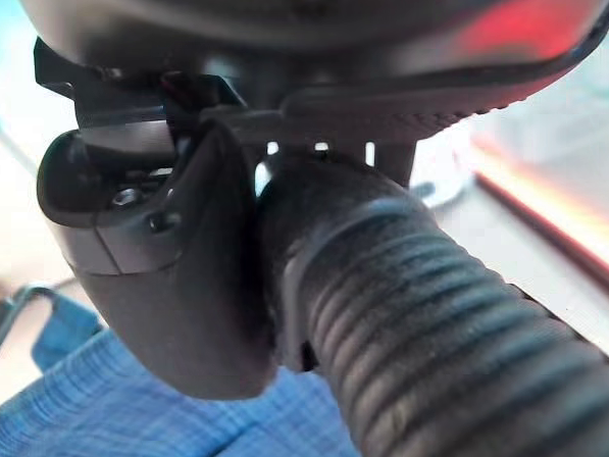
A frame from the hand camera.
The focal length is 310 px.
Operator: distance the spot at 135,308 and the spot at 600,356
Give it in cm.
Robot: approx. 8.6 cm
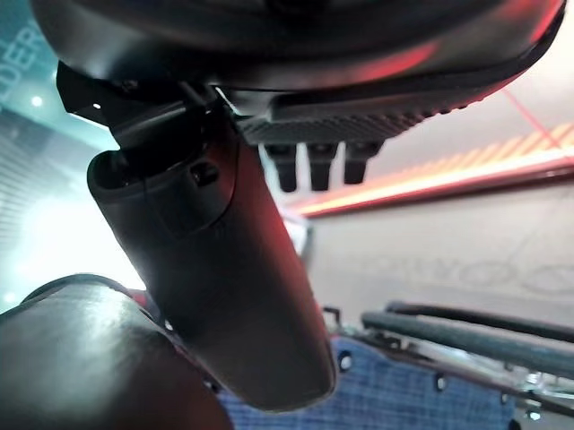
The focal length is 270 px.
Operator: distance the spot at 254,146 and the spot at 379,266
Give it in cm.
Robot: approx. 107.0 cm
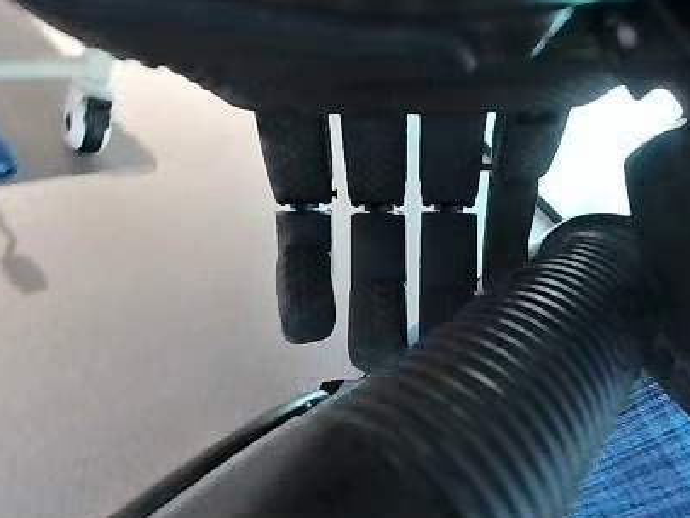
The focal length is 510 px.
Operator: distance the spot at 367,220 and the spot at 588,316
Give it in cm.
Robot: approx. 7.7 cm
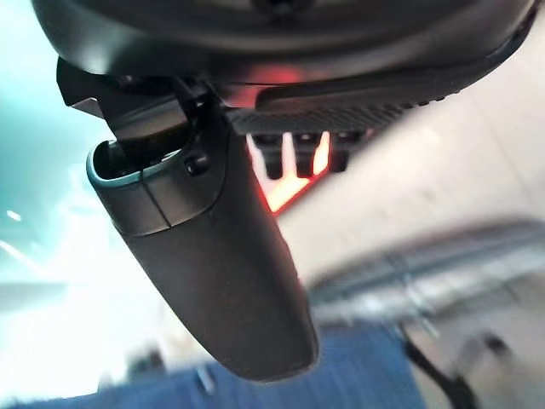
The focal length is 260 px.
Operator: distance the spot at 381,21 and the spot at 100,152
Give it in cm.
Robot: approx. 6.6 cm
